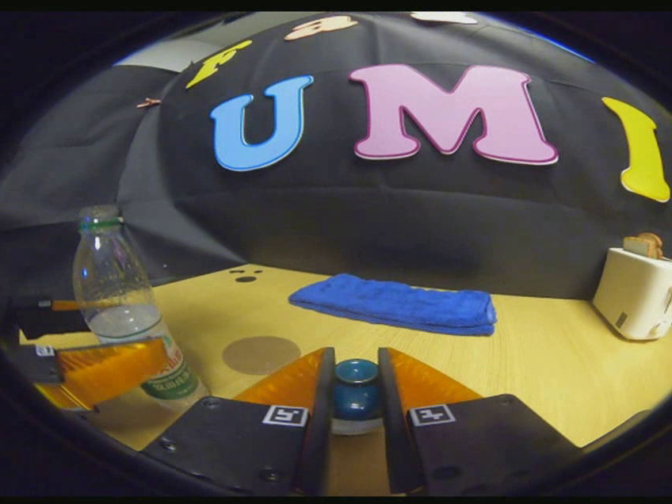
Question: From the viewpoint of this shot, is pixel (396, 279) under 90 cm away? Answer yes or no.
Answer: Yes.

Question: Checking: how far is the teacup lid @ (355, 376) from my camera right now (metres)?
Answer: Looks like 0.114 m.

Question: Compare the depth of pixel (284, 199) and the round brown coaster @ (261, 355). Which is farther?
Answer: Pixel (284, 199) is the more distant one.

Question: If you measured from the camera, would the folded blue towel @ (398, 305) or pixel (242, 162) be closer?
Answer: I'd say the folded blue towel @ (398, 305).

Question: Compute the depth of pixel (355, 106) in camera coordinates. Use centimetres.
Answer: The depth is 39.9 cm.

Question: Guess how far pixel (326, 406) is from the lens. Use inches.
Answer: Its depth is about 2.9 in.

